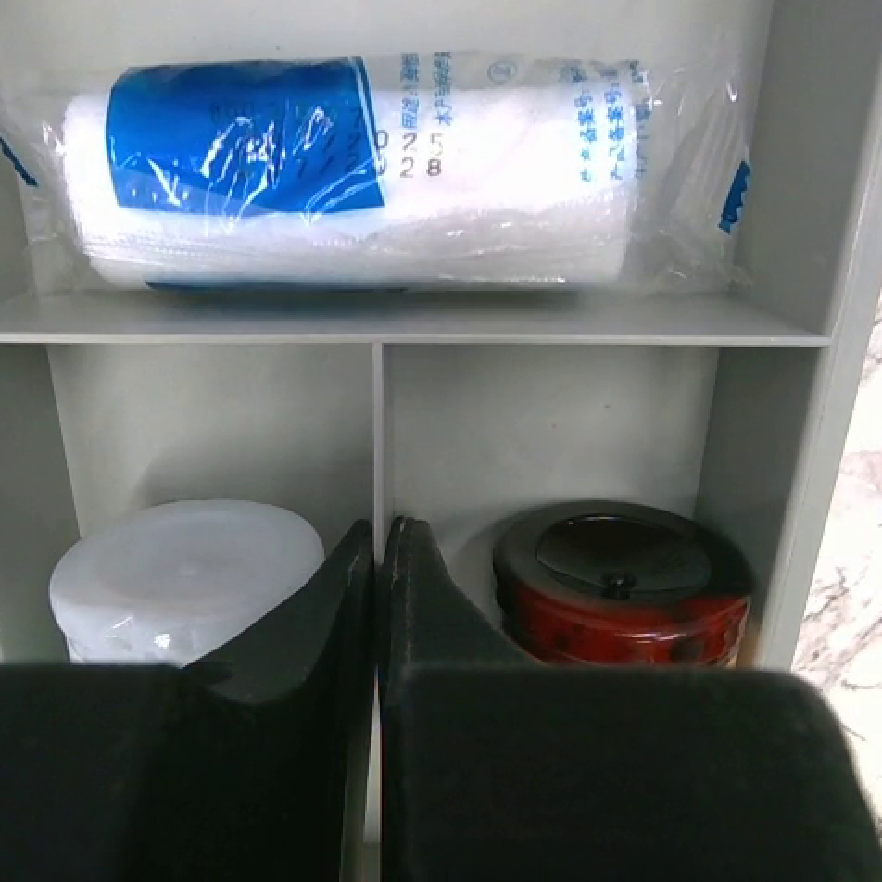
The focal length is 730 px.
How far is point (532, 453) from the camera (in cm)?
15.5
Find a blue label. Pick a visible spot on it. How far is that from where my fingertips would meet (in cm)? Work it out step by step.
Where the fingertips would meet: pixel (386, 537), depth: about 14.9 cm
Blue label: pixel (360, 169), depth: about 10.7 cm
Ahead = object depth - fingertip depth = 10.7 - 14.9 = -4.2 cm
Right of the fingertips: about -0.2 cm
Down from the fingertips: about -5.9 cm
Distance = sqrt(ahead^2 + right^2 + down^2) = sqrt((-4.2)^2 + (-0.2)^2 + (-5.9)^2) = 7.2 cm
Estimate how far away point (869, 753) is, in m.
0.329
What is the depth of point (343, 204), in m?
0.109
